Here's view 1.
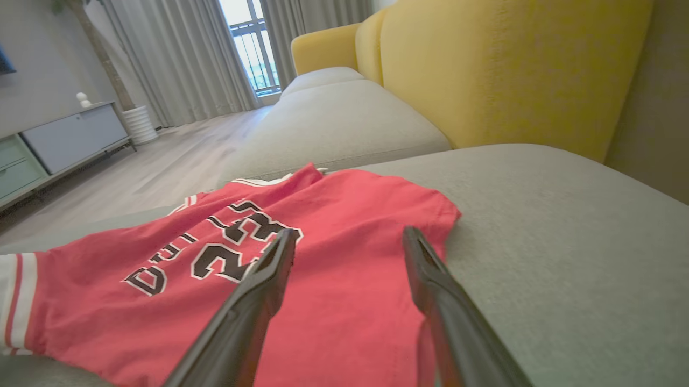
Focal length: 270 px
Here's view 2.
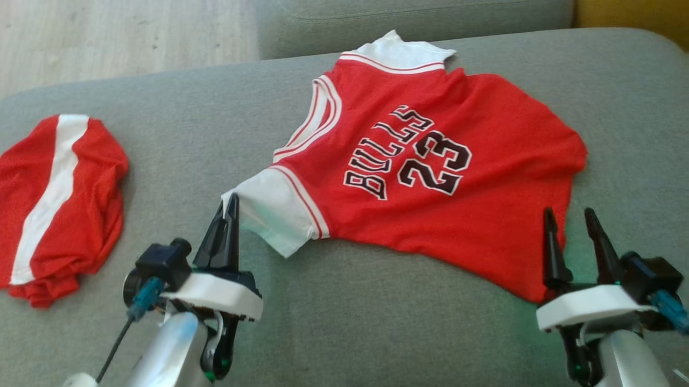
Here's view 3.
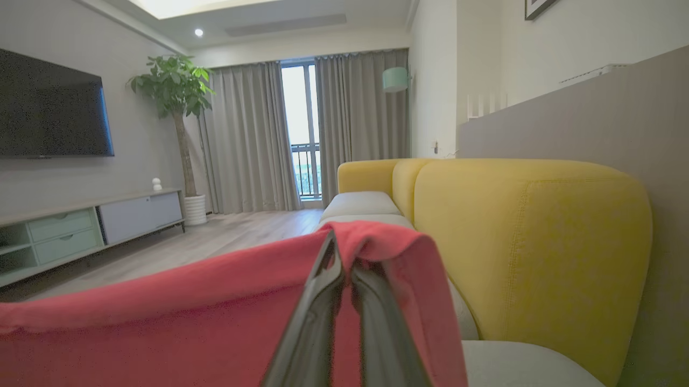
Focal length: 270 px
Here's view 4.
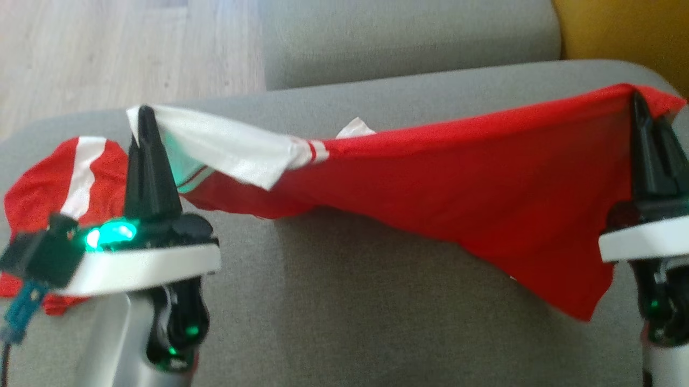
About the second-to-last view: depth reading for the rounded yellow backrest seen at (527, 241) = 531 mm
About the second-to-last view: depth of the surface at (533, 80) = 1325 mm
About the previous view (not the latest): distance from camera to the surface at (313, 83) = 3688 mm
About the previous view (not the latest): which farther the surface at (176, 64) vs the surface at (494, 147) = The surface at (176, 64)
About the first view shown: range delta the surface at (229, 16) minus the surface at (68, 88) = 764 mm
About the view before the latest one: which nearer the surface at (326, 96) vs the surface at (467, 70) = The surface at (467, 70)
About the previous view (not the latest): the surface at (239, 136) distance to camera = 3763 mm
